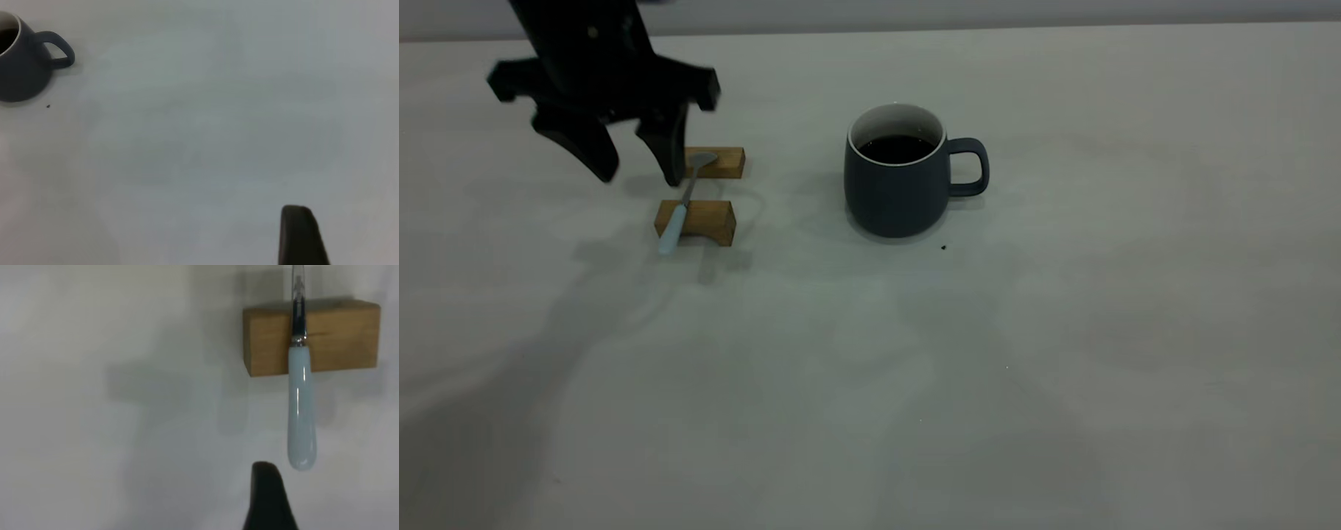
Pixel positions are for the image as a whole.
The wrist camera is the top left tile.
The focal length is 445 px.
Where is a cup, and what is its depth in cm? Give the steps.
Location: (10, 63)
Edge pixels: (25, 22), (25, 100)
Size in the image = 100 - 22 = 78 px
Physical size ≈ 9.7 cm
Depth = focal length · physical size / size in the image = 445 · 9.7 / 78 = 55.3 cm
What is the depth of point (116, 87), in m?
0.562
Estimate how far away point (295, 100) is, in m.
0.536
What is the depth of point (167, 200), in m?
0.487
